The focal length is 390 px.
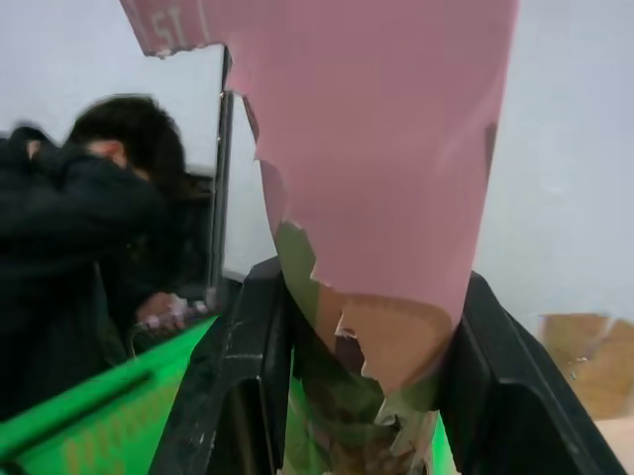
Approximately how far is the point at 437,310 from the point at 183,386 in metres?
0.041

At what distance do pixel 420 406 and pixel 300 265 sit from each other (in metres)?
0.035

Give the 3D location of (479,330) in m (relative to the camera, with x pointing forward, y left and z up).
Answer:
(0.061, -0.025, -0.014)

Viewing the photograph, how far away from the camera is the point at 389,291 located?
0.194 feet

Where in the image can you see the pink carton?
(376, 168)

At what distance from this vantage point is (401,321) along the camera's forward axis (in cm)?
6.1

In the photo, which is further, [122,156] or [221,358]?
[122,156]

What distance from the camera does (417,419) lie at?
73mm

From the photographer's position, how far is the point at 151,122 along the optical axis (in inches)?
36.42

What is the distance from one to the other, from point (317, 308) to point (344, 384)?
16 millimetres

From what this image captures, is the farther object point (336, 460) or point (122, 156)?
point (122, 156)

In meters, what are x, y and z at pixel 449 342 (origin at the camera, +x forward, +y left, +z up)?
(0.064, -0.022, -0.017)

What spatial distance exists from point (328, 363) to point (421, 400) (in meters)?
0.019

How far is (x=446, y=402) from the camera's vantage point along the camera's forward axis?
0.069m

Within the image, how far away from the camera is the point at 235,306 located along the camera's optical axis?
0.068 m

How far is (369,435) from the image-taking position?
2.88 inches

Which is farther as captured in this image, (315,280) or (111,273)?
(111,273)

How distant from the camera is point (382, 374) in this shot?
2.59 inches
